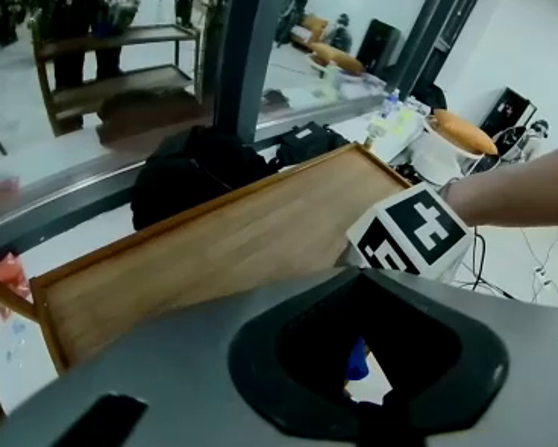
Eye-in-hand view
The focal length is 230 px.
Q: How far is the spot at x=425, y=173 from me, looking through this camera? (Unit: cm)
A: Around 158.5 cm.
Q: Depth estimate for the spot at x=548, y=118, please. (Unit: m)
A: Around 1.448 m.
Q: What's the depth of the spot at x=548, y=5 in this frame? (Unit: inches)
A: Around 23.4 in.
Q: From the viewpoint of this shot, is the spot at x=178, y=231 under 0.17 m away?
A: No.
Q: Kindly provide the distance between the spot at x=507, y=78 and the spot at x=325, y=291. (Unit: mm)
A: Around 3613 mm.
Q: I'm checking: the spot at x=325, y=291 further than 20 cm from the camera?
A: No.
